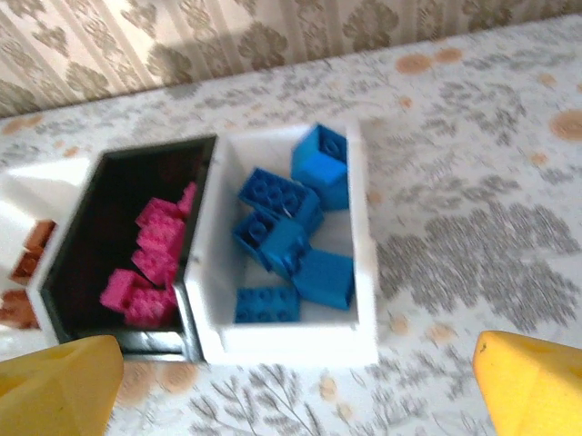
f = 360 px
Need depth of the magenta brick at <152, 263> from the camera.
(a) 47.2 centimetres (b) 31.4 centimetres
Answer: b
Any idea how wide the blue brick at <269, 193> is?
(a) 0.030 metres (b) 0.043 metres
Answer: a
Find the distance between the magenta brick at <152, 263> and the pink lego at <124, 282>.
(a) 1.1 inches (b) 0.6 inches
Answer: a
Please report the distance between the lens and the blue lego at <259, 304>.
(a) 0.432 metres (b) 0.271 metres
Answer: b
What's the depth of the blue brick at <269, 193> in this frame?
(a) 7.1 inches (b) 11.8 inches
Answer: b
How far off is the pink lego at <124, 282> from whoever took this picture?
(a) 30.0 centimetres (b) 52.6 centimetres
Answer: a
